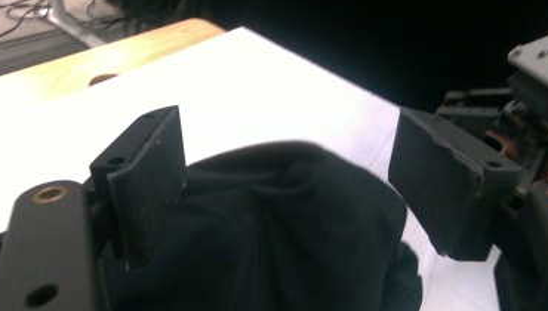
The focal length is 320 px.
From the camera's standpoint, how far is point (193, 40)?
521 millimetres

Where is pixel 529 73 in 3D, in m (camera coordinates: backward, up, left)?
(-0.247, 0.062, -0.193)

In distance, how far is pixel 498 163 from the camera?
79 mm

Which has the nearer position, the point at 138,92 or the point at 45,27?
the point at 138,92

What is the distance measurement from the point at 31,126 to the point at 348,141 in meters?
0.332

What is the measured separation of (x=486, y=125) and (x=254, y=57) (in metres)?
0.317

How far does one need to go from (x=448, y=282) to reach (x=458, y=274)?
0.017 metres

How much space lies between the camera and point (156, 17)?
1669 mm

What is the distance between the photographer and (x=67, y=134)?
296 millimetres

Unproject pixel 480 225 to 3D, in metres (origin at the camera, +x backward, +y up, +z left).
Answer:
(-0.083, -0.018, -0.053)

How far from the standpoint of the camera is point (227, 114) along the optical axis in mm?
375

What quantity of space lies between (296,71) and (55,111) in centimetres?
31.4

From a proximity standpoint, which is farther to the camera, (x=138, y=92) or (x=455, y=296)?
(x=138, y=92)

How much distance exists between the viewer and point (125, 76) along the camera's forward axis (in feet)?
1.238

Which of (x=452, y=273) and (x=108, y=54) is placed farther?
(x=108, y=54)

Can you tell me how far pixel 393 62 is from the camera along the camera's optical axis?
117.9cm

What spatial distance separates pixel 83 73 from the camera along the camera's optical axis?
398mm
